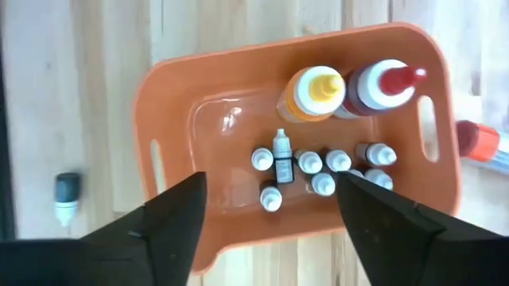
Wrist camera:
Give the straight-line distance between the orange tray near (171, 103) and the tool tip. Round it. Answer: Around 0.13 metres.
